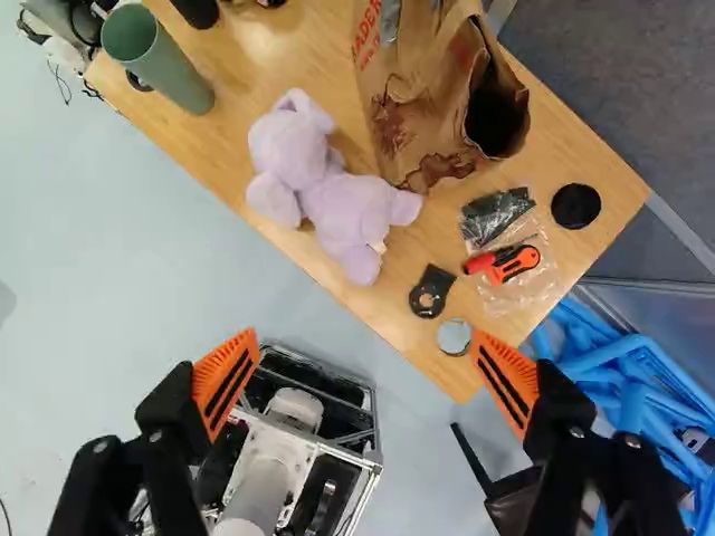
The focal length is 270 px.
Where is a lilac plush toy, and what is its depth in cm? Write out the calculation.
Position in the image: (323, 191)
Opposite edges: (251, 126), (383, 244)
Apparent span = √((383 − 251)² + (244 − 126)²) = 177 px
Physical span ≈ 26.4 cm
Depth = focal length × physical span / apparent span = 270 × 26.4 / 177 = 40.3 cm
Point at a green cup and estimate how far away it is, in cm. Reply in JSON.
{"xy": [163, 68], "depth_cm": 39.3}
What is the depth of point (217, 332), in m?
1.28
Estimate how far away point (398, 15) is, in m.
0.33
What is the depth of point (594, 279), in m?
1.04
